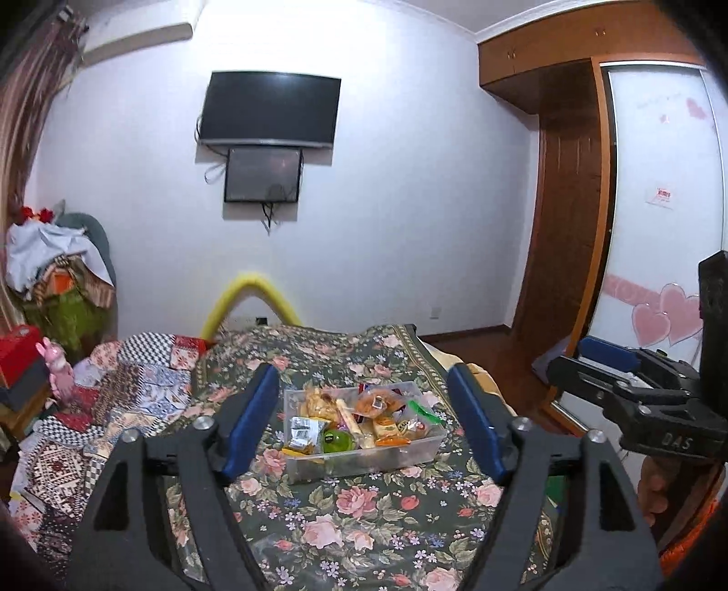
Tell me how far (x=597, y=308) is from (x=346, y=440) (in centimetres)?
133.8

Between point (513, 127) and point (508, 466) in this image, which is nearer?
point (508, 466)

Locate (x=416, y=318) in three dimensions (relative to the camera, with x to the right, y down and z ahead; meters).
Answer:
(0.365, 0.172, 1.969)

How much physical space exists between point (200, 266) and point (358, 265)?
0.929 m

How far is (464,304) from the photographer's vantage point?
2106mm

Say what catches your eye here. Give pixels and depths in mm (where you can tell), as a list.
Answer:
- bent yellow foam tube (251, 281): 1459 mm
- clear plastic box (364, 459)
- snacks (360, 418): 435 mm
- brown wooden wardrobe (569, 182): 1589 mm
- dark television (271, 112): 1156 mm
- smaller screen (263, 175): 1255 mm

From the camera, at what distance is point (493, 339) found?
2200 millimetres

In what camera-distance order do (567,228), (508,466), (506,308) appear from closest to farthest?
(508,466), (567,228), (506,308)

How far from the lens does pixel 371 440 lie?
394 millimetres

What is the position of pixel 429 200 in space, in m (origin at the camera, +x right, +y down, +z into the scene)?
(0.413, -0.602, 1.705)

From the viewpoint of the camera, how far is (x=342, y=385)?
61.6 centimetres

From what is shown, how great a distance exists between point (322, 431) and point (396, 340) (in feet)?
1.599

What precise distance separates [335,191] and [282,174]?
1.064 ft

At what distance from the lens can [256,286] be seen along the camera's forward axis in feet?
4.890

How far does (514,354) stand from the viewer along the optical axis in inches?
76.93

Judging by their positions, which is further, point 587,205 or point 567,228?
point 567,228

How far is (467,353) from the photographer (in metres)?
1.963

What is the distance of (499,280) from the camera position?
2166 millimetres
